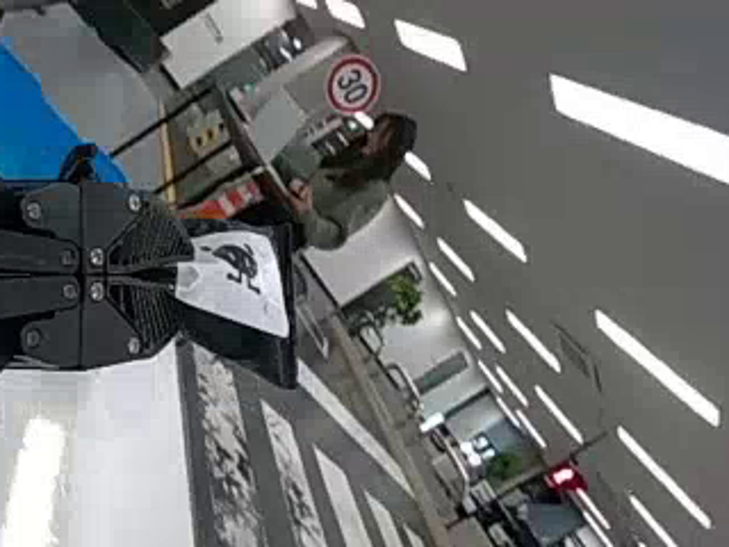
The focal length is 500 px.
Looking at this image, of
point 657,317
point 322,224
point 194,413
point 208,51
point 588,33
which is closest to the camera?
point 322,224

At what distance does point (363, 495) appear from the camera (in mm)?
4303

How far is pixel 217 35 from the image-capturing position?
6.429 m

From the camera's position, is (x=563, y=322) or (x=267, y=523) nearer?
(x=267, y=523)

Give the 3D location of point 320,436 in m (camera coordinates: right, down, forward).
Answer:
(-0.380, 1.374, 4.158)

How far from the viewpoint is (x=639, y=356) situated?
157.50 inches

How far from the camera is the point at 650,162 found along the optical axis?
9.099 ft

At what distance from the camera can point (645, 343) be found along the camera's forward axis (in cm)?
388.9

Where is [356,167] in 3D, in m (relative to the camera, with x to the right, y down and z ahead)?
(-0.039, -0.475, 2.218)

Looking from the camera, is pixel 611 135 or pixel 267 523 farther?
pixel 611 135

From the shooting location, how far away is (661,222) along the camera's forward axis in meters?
2.963

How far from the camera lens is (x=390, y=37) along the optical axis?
496.0cm

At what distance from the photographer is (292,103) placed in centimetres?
189.5

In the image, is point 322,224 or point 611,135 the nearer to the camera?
point 322,224

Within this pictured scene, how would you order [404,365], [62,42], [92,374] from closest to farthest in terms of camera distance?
1. [92,374]
2. [62,42]
3. [404,365]

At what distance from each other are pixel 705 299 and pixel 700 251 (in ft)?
1.198

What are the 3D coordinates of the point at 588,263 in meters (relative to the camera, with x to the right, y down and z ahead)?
(1.787, -0.082, 3.999)

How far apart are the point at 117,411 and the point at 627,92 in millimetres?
2899

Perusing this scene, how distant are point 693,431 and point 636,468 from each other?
5.485 ft

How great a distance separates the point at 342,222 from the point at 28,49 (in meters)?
2.744

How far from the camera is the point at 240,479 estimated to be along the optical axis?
7.917 feet

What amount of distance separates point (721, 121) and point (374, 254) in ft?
18.724

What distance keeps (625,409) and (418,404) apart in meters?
3.218
